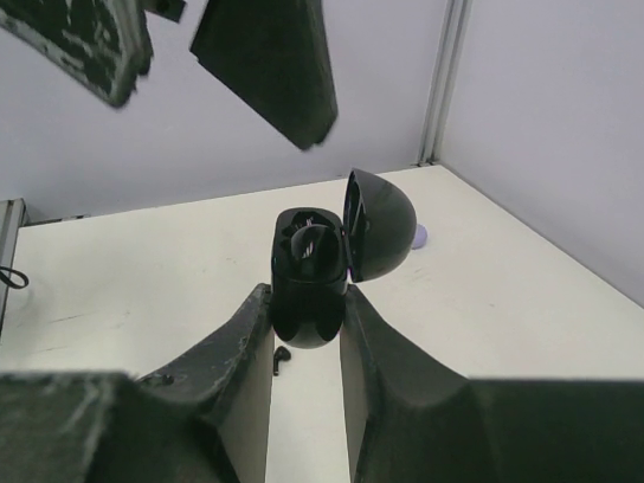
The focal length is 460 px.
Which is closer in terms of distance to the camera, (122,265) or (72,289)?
(72,289)

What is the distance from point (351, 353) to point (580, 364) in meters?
0.47

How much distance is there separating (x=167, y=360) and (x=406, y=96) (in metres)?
0.64

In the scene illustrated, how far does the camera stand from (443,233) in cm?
67.2

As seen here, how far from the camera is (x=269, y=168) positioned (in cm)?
82.6

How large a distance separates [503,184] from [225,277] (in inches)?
19.25

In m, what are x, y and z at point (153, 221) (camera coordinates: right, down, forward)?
(-0.240, -0.028, 0.649)

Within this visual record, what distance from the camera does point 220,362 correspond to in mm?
85

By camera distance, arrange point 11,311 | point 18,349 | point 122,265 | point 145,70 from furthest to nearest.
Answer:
1. point 122,265
2. point 11,311
3. point 18,349
4. point 145,70

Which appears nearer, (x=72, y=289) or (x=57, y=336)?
(x=57, y=336)

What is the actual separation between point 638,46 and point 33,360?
73.9cm

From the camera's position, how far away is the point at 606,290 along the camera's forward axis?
1.925ft

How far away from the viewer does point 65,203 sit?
2.332 ft

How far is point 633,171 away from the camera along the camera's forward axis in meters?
0.57

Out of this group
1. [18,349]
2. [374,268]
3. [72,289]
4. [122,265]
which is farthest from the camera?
[122,265]

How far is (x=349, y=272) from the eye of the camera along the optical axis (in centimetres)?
11.9

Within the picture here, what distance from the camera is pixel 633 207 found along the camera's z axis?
1.885 feet

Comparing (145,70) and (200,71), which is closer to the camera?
(145,70)

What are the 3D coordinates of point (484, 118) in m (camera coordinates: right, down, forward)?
(0.275, -0.207, 0.781)

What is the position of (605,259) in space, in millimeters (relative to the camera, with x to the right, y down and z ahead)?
(382, 25, 623)

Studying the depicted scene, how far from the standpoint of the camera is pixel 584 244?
649mm

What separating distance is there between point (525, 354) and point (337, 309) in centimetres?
43.5

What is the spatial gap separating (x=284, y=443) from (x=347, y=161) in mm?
598
